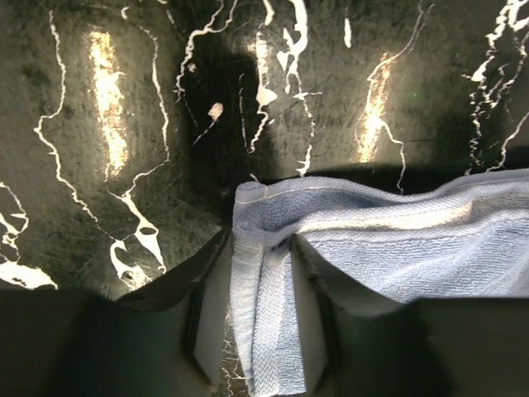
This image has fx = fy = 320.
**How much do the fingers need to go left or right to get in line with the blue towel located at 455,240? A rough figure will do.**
Right: 95 millimeters

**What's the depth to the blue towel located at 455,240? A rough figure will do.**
158 millimeters

